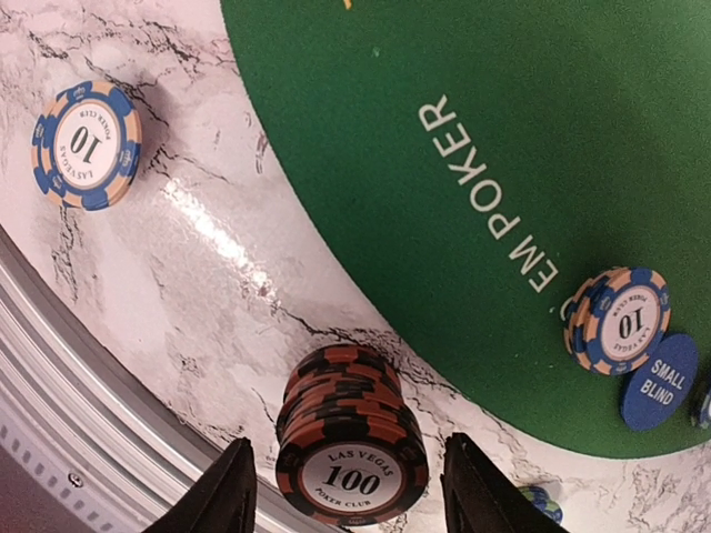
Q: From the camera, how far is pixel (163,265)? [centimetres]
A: Around 12.0 centimetres.
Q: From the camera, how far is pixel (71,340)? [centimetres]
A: Around 13.1 centimetres.
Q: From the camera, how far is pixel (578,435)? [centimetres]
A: Around 13.3 centimetres.
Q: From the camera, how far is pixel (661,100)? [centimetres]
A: Around 10.0 centimetres.
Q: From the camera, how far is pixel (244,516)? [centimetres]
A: Around 8.0 centimetres.
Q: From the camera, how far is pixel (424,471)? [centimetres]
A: Around 8.5 centimetres.
